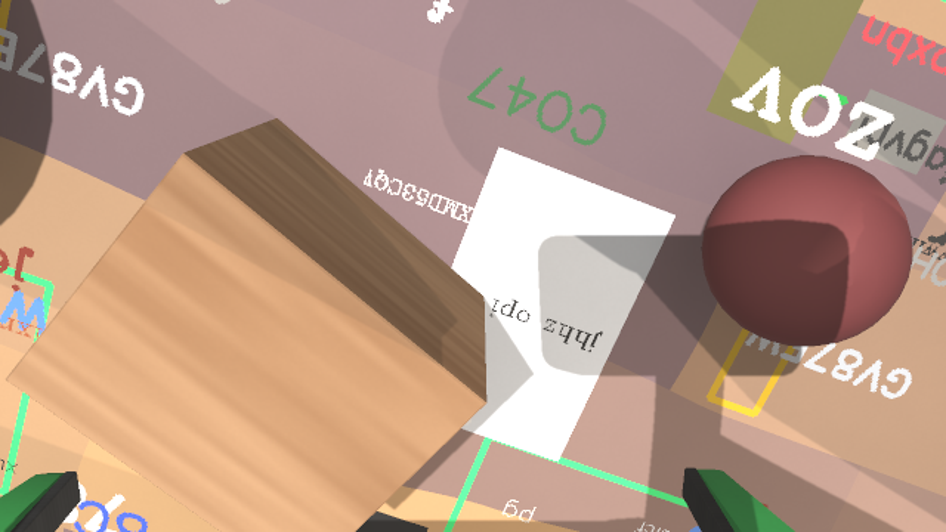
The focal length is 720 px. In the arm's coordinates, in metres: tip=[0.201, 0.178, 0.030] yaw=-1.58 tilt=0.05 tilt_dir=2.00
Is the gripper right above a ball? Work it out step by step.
Ball: pixel (807, 250)
Where the gripper would land: (412, 357)
Offset right in the picture ≈ 0.077 m
Offset up in the picture ≈ 0.040 m
Picture right, in the arm's axes = (cos(yaw), sin(yaw)) = (cos(-1.58), sin(-1.58)) = (-0.009, -1.000)
Picture up, in the arm's axes = (-sin(yaw), cos(yaw)) = (1.000, -0.009)
Move = offset right * picture right + offset up * picture up = 0.077 * (-0.009, -1.000) + 0.040 * (1.000, -0.009) = (0.039, -0.077) m
New position = tip + move = (0.201, 0.178) + (0.039, -0.077) = (0.240, 0.101) m
Length of the move = sqrt(0.039^2 + (-0.077)^2) = 0.086 m
Lined up (within 0.02 m)? 0.086 >= 0.02, so no
